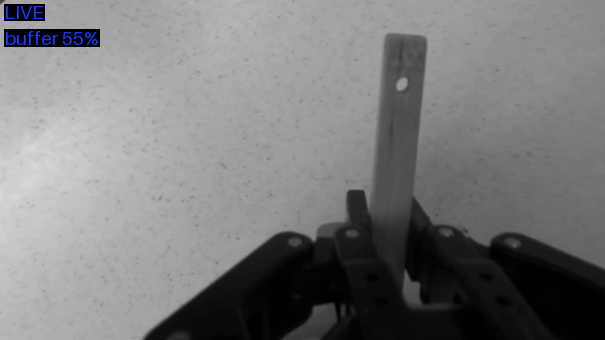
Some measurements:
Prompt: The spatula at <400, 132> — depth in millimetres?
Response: 132 mm

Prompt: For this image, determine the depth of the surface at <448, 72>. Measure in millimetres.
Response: 314 mm

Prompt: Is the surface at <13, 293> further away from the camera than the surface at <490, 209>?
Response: No

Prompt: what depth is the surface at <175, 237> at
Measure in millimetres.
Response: 287 mm

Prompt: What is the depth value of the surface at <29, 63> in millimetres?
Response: 264 mm

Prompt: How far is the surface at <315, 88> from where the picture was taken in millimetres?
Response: 296 mm

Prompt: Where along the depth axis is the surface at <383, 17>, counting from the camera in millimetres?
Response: 301 mm

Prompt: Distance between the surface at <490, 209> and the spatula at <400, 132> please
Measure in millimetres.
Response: 235 mm

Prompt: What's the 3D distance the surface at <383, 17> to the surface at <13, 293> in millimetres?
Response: 329 mm

